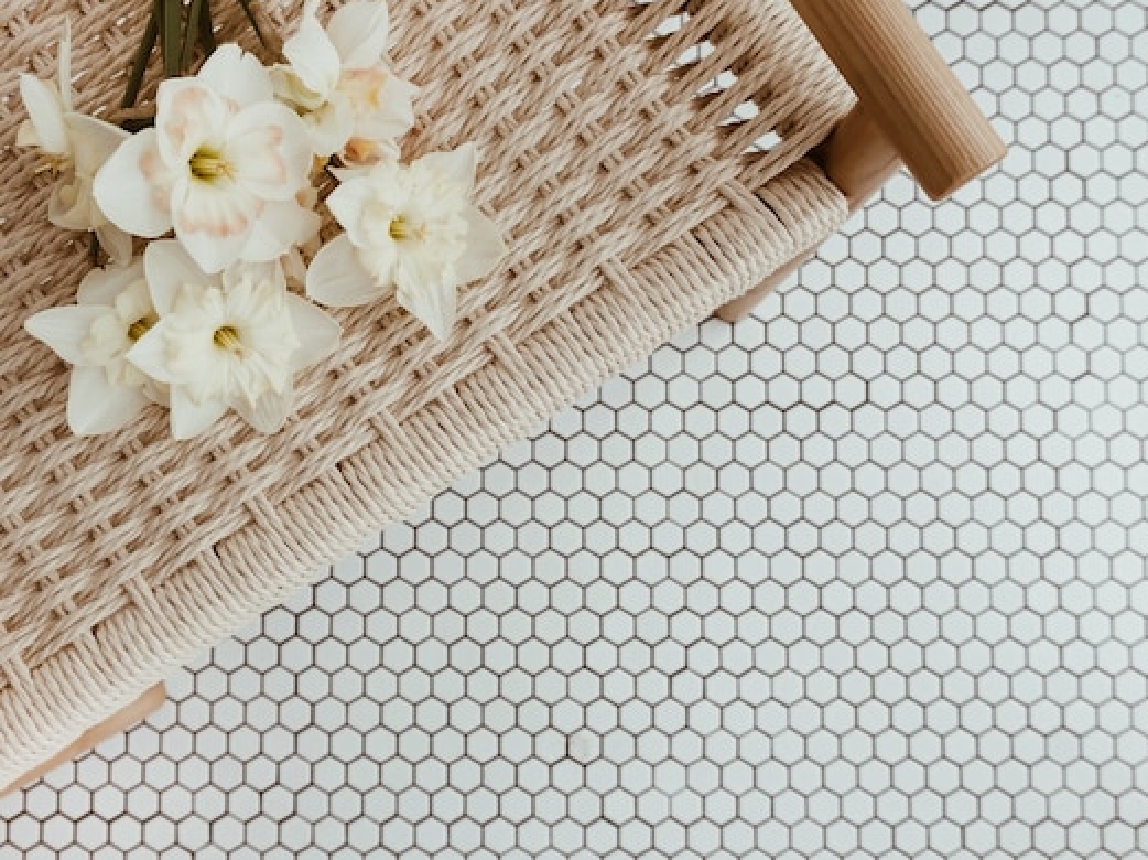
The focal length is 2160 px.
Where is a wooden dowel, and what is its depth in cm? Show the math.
Location: (858, 157)
Opposite edges: (856, 210), (858, 104)
Size in pixels = sqrt((858 - 856)^2 + (210 - 104)^2) = 106 px
Actual size: about 4.1 cm
Depth = focal length * actual size / size in pixels = 2160 * 4.1 / 106 = 83.5 cm
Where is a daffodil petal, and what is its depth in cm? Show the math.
Location: (135, 188)
Opposite edges: (131, 137), (142, 237)
Size in pixels = sqrt((142 - 131)^2 + (237 - 137)^2) = 101 px
Actual size: about 3.5 cm
Depth = focal length * actual size / size in pixels = 2160 * 3.5 / 101 = 74.9 cm
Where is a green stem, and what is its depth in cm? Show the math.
Location: (139, 65)
Opposite edges: (126, 109), (155, 12)
Size in pixels = sqrt((155 - 126)^2 + (109 - 12)^2) = 101 px
Actual size: about 3.8 cm
Depth = focal length * actual size / size in pixels = 2160 * 3.8 / 101 = 81.3 cm
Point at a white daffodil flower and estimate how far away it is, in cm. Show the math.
Location: (71, 153)
Opposite edges: (62, 27), (113, 261)
Size in pixels = sqrt((113 - 62)^2 + (261 - 27)^2) = 239 px
Actual size: about 8.7 cm
Depth = focal length * actual size / size in pixels = 2160 * 8.7 / 239 = 78.6 cm
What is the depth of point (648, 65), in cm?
84.2
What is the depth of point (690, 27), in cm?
84.8
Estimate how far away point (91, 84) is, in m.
0.837
